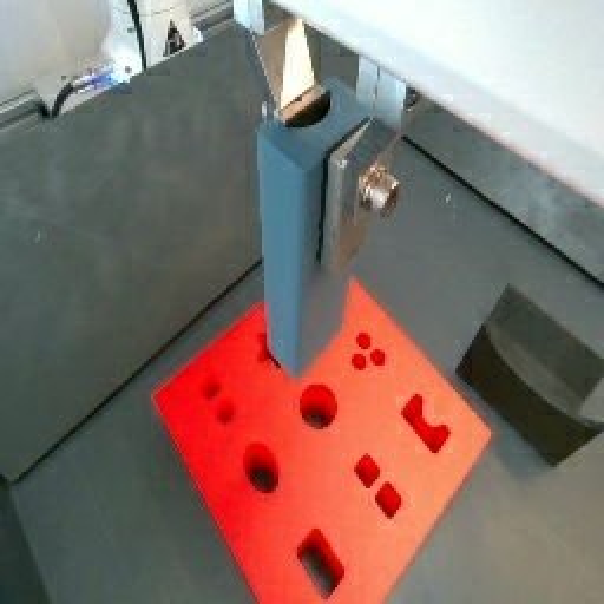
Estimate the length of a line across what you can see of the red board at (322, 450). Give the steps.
Actual size ≈ 22.9 cm
Edge pixels: (225, 534), (427, 361)
Size in the image = √((427 − 225)² + (534 − 361)²) = 266 px
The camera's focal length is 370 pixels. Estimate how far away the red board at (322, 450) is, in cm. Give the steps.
Distance from the camera = focal length × actual size / size in the image = 370 × 22.9 / 266 = 31.9 cm
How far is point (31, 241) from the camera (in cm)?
30.0
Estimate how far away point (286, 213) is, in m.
0.136
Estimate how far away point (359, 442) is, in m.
0.336
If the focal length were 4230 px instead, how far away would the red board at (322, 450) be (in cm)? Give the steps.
Distance from the camera = focal length × actual size / size in the image = 4230 × 22.9 / 266 = 364.2 cm
